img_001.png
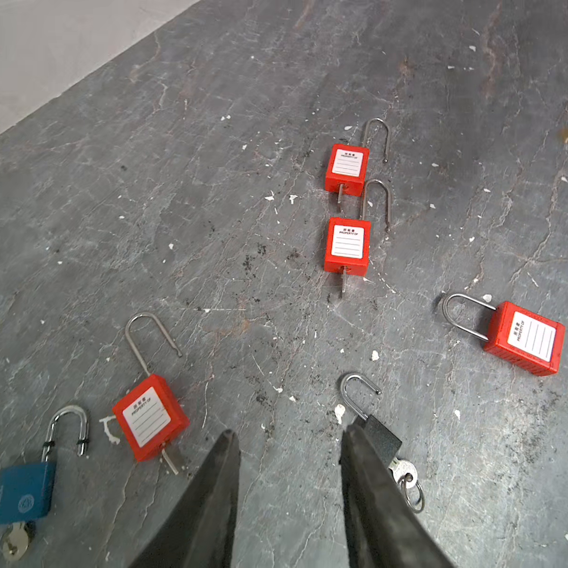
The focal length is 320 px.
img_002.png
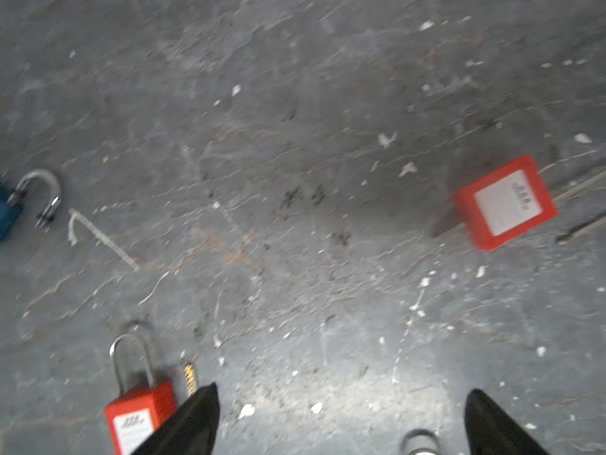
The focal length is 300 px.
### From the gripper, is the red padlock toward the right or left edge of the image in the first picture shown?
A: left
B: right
A

